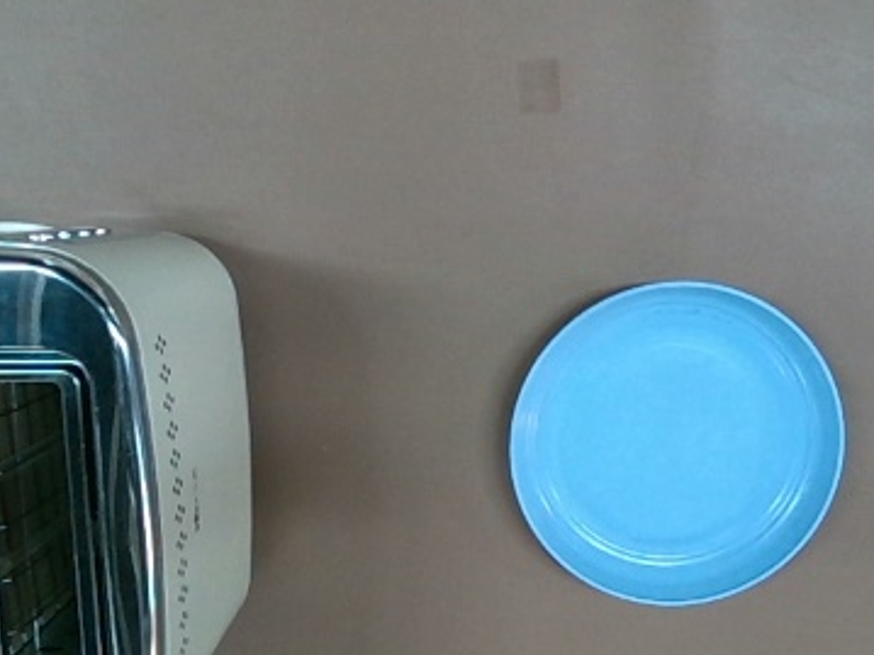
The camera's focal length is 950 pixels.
Q: With pixel x increasing to the right, is the blue plate at column 680, row 417's x-coordinate minus the image centre's x positive or negative?
A: Positive.
Q: Swinging the camera right or left would put the blue plate at column 680, row 417 closer to the centre of view. Which is it?
A: Right.
